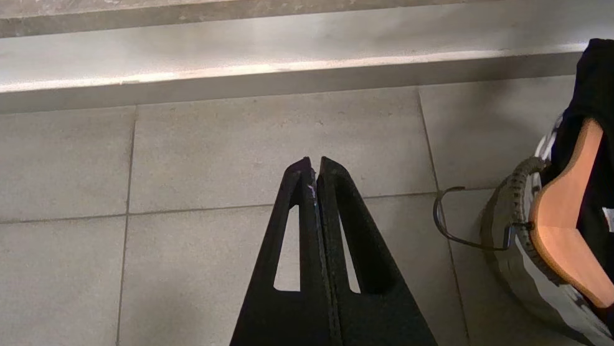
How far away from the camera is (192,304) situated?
685mm

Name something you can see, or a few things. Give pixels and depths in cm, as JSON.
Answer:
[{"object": "floor tiles", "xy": [4, 257], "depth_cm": 70.1}]

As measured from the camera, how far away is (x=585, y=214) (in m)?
0.435

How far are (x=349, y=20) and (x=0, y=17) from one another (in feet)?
1.731

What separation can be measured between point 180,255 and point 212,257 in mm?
57

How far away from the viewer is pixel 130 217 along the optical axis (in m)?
0.737

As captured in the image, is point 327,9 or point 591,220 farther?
point 327,9

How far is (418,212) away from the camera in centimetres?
75.7

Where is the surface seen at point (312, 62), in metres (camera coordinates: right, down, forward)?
(0.007, -0.206, 0.767)

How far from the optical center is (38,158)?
76.9cm

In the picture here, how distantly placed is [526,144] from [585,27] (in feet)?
0.716

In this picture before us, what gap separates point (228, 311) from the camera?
0.685 meters

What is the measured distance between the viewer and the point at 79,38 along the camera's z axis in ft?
2.151

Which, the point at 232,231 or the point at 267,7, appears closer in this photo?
the point at 267,7

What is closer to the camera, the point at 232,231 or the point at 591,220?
the point at 591,220

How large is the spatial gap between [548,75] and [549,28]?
0.130m

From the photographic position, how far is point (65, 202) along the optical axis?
741 millimetres

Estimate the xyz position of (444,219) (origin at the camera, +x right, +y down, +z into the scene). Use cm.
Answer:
(24.5, 8.3, 75.2)
